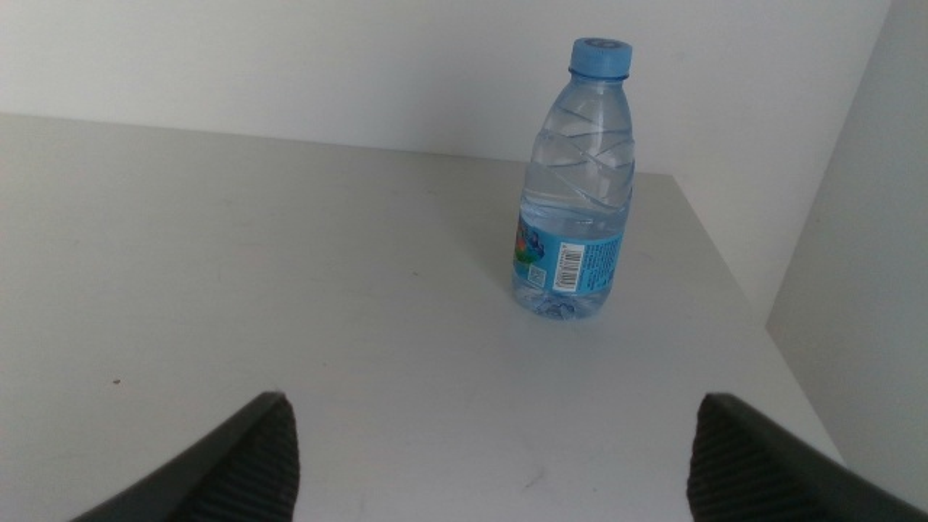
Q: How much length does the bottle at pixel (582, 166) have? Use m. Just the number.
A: 0.166
